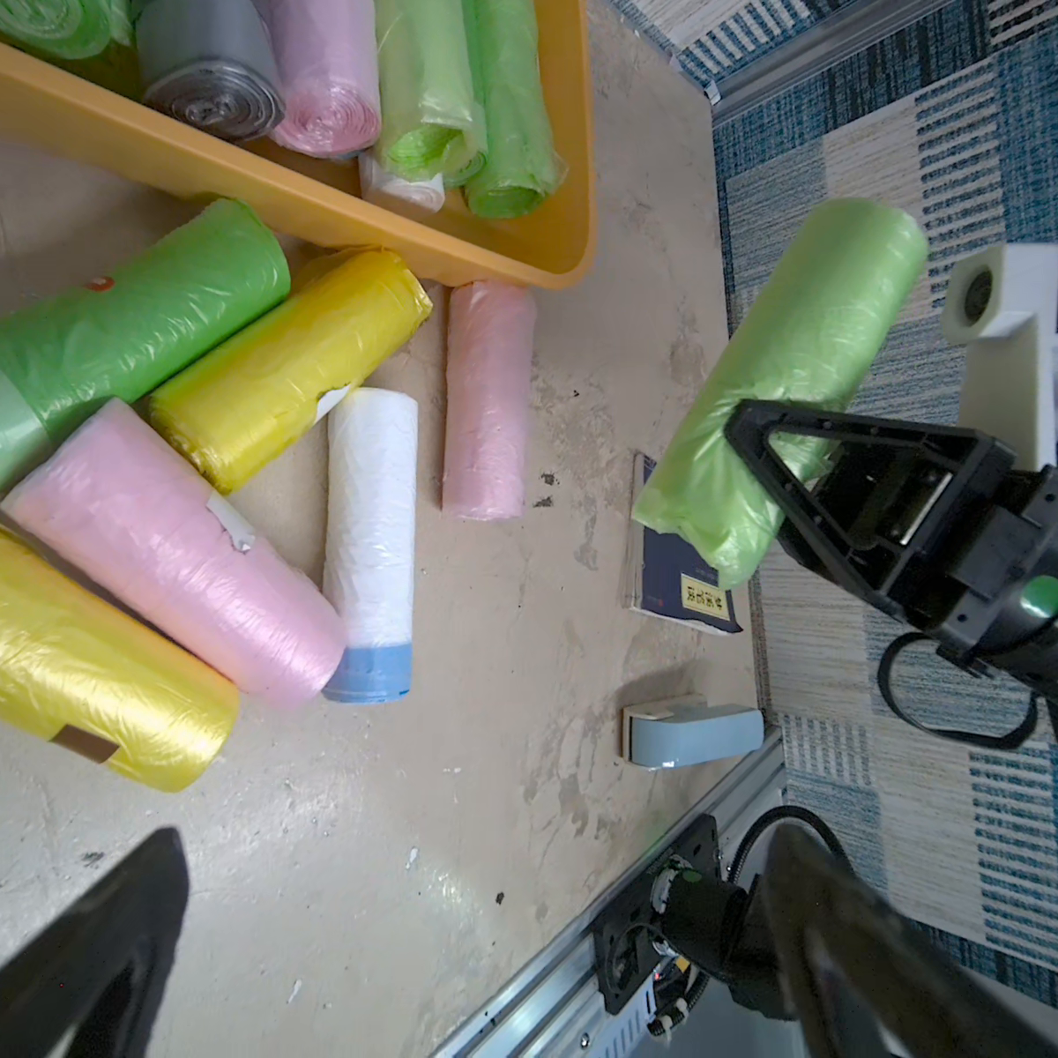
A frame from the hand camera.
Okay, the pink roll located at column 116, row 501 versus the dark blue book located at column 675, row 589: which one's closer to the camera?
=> pink roll
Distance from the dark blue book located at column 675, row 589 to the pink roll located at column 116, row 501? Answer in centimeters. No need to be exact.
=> 45
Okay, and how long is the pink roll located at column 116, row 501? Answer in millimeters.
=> 127
